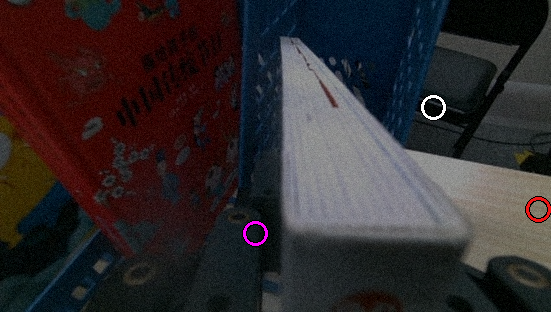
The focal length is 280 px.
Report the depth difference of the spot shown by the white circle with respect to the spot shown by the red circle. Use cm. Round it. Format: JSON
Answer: {"result_cm": 60}
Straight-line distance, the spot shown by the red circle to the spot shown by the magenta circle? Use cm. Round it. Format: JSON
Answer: {"result_cm": 35}
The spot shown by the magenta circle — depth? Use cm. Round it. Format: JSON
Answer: {"result_cm": 7}
